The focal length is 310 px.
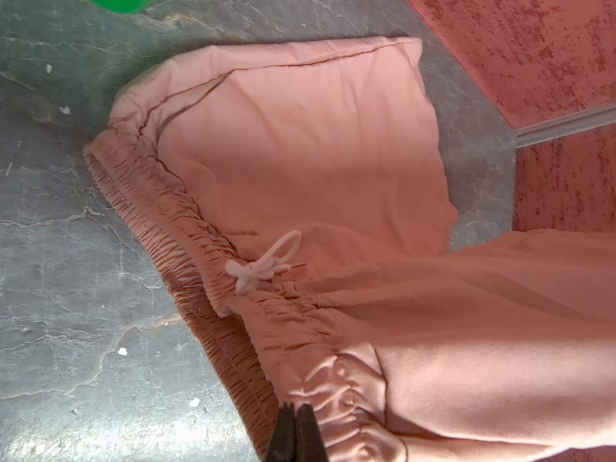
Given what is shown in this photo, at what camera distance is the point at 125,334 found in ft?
0.822

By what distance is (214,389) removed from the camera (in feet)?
0.961

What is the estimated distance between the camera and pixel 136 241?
0.859 ft

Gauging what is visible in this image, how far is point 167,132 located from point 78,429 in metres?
0.230

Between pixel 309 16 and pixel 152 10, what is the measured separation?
0.650ft

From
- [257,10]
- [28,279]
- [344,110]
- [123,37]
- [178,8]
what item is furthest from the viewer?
[344,110]

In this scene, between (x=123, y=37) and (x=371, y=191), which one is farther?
(x=371, y=191)

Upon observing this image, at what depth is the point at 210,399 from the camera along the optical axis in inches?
11.43

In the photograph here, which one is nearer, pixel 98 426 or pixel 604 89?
pixel 98 426

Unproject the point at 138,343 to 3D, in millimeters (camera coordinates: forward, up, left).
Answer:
(256, -89, 143)

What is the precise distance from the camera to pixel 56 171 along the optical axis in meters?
0.231

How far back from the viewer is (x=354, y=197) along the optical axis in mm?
421

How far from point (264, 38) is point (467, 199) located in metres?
0.487

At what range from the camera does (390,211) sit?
0.458m

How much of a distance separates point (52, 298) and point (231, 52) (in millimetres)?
261

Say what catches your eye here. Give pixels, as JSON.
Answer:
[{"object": "pale drawstring bow", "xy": [263, 263]}, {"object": "gathered elastic waistband", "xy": [162, 209]}]

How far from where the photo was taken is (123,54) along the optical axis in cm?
26.7

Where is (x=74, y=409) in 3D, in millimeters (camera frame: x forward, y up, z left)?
(225, -126, 176)
